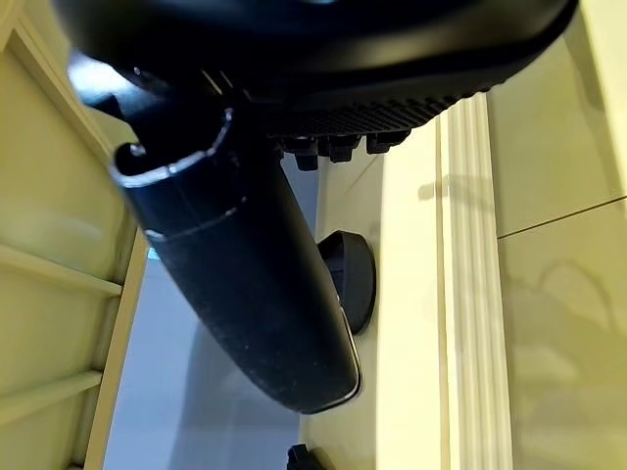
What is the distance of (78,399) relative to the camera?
0.438 m

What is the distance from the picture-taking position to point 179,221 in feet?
0.174

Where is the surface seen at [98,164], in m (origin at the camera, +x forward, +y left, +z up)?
(0.413, 0.299, 0.112)

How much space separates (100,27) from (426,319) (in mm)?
250

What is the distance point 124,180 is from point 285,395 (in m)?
0.063

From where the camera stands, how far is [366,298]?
0.334 meters

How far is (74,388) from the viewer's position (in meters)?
0.408

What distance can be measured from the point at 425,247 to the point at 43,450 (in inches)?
20.90

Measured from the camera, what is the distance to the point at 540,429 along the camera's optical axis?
0.353 metres

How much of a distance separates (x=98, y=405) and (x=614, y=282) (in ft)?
2.357

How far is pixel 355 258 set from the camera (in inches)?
13.88

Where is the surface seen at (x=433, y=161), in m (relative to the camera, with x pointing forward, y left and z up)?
(0.277, -0.113, 0.079)

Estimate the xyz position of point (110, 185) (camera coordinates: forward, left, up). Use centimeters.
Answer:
(45.9, 31.4, 9.2)

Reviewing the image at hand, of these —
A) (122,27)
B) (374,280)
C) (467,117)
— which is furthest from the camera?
(374,280)

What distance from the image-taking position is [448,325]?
220 millimetres

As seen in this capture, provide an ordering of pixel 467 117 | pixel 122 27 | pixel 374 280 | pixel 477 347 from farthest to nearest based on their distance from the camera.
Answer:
pixel 374 280 → pixel 467 117 → pixel 477 347 → pixel 122 27

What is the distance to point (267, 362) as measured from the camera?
7.2 centimetres

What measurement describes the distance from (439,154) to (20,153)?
0.387 m

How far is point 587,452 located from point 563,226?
264 mm

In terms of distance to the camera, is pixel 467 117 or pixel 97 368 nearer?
pixel 467 117

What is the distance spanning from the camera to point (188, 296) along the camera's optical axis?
0.065m

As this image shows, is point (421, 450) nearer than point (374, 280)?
Yes

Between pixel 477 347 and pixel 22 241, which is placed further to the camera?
pixel 22 241
